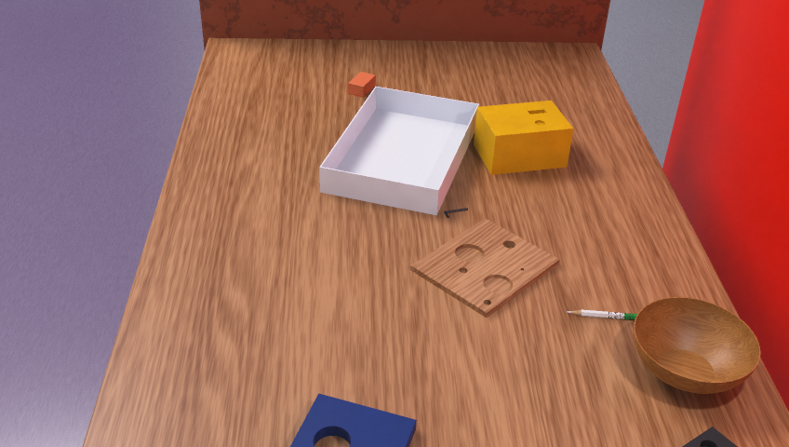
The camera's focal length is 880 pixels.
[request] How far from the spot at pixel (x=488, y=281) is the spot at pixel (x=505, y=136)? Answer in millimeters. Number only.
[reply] 271
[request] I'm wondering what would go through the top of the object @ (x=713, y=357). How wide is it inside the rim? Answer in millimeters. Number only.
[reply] 135
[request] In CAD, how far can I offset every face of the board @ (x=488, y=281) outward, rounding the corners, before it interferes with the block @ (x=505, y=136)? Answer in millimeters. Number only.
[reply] 125
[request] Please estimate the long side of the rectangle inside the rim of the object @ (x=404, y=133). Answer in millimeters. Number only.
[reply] 261
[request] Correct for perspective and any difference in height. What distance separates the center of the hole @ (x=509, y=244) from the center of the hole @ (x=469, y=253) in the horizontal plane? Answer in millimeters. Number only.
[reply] 59
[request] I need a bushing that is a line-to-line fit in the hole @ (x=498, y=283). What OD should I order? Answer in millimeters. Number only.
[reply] 38
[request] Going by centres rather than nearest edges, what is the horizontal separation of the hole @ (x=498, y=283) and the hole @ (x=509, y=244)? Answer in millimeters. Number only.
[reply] 87
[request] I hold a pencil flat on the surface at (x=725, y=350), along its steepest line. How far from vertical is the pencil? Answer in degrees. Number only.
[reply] 47
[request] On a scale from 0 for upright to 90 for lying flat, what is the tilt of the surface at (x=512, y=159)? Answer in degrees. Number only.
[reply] 0
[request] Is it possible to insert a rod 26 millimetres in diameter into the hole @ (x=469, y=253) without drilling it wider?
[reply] yes
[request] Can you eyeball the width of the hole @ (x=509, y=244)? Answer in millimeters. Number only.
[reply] 17
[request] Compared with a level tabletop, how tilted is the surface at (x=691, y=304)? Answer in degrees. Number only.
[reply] 79
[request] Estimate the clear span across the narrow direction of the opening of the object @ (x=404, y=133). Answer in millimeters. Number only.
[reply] 173
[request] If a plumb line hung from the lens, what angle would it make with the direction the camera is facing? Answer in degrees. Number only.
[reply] 54
